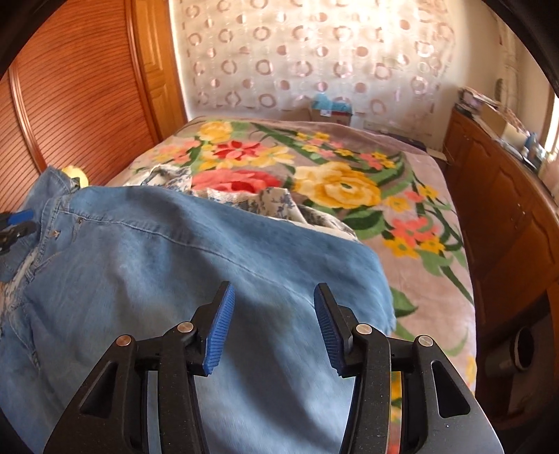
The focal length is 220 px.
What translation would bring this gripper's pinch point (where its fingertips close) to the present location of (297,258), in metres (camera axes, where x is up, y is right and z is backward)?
(0.014, 0.018, -0.043)

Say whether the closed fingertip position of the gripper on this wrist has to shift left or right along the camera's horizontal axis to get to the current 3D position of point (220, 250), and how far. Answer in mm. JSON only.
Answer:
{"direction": "left", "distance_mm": 43}

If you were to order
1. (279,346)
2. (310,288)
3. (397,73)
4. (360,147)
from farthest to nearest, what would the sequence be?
(397,73) > (360,147) > (310,288) > (279,346)

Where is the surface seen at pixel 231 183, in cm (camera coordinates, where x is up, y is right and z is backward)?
(16.6, -14.6, -72.3)

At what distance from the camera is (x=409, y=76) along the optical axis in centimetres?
103.8

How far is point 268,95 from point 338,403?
1.949 meters

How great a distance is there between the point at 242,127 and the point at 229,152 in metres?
0.251

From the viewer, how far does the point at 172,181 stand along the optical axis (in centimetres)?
67.0

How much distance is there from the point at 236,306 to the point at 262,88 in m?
1.888

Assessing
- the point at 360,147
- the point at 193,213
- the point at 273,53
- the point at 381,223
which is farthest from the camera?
the point at 273,53

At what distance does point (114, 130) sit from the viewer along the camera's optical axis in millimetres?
781

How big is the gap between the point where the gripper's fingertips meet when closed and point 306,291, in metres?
0.032

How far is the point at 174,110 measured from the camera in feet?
5.691

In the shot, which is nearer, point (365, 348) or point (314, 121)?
point (365, 348)

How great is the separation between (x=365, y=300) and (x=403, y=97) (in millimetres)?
1759

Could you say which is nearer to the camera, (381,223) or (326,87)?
(381,223)

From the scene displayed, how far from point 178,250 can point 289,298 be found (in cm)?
9.8

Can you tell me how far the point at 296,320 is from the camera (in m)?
0.132

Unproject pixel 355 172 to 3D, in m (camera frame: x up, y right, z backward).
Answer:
(0.223, 0.309, -0.754)

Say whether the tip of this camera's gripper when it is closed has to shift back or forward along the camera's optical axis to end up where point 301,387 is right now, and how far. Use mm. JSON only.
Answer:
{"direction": "back", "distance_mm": 27}

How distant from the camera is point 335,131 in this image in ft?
3.147

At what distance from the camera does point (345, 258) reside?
6.80 inches

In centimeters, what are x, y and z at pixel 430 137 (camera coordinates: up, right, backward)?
(78.3, 131.8, -131.4)

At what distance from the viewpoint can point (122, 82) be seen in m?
0.699

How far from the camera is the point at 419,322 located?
0.367 metres

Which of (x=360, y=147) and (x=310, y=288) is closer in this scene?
(x=310, y=288)

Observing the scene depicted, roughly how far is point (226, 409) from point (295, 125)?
1.143 meters
